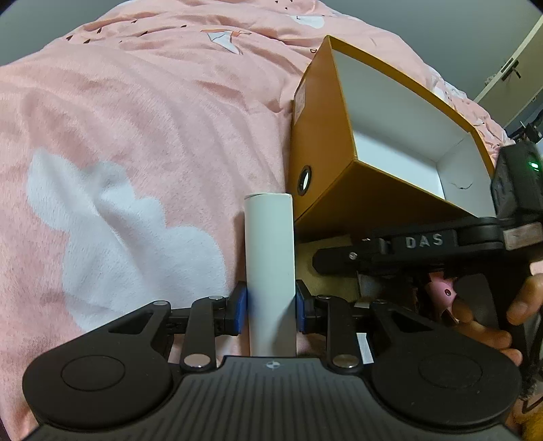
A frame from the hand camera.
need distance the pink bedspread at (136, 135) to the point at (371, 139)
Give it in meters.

0.33 meters

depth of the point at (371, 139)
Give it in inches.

14 inches

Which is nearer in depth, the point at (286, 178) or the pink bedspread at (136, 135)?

the pink bedspread at (136, 135)

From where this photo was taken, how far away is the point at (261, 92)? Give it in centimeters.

28 centimeters

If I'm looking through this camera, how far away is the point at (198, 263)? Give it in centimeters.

14 centimeters

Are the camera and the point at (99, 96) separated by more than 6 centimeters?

yes

